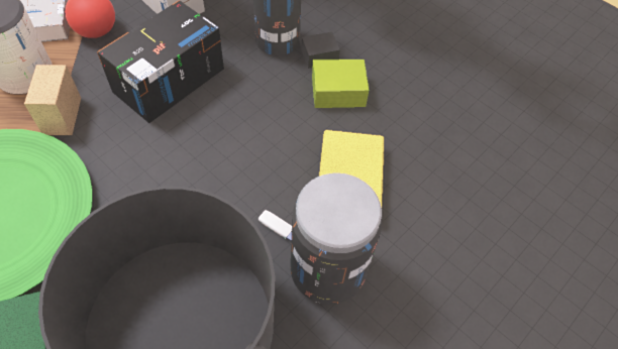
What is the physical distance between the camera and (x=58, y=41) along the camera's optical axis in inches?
31.04

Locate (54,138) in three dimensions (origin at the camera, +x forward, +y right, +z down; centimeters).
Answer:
(68.1, -31.1, -4.4)

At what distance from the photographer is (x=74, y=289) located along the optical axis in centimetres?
53.5

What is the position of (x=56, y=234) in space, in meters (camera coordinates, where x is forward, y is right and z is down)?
(0.616, -0.280, 0.067)

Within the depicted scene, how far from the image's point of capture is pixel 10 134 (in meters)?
0.683

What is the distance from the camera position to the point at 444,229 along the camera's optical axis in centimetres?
65.3

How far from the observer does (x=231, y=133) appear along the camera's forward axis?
28.14 inches

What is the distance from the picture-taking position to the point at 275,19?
28.73 inches

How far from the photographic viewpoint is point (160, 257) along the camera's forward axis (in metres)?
0.614

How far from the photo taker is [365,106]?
74.6cm

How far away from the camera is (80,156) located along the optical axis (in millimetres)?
686
